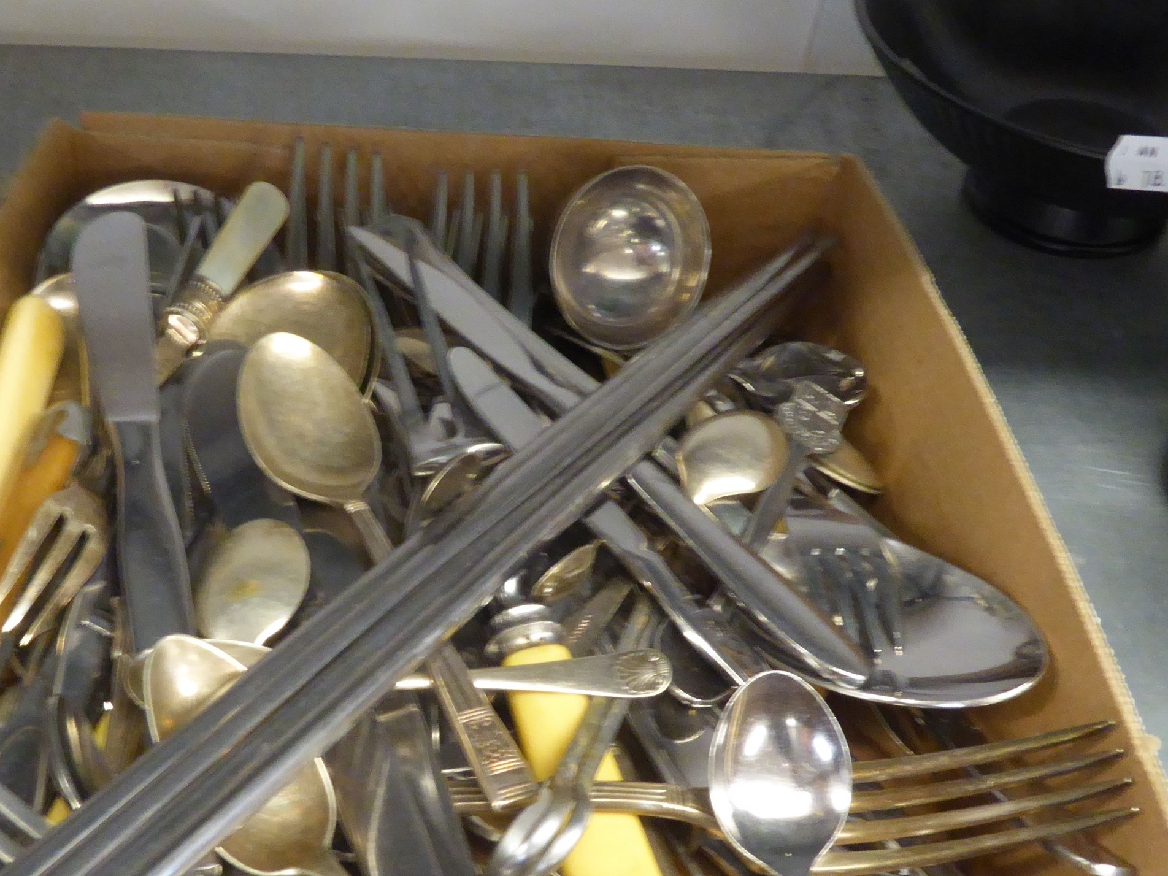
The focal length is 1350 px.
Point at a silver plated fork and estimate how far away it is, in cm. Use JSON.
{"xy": [16, 833], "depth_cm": 29.6}
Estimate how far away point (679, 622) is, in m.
0.36
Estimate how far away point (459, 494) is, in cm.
35.7
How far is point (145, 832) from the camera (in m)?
0.28
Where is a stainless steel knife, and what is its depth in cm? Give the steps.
Pixel: (645, 476)
Edge pixels: (355, 228), (861, 679)
Apparent span = sqrt((861 - 355)**2 + (679 - 228)**2) = 678 px
Physical span ~ 19.0 cm
Distance = focal length * physical span / apparent span = 1350 * 19.0 / 678 = 37.8 cm
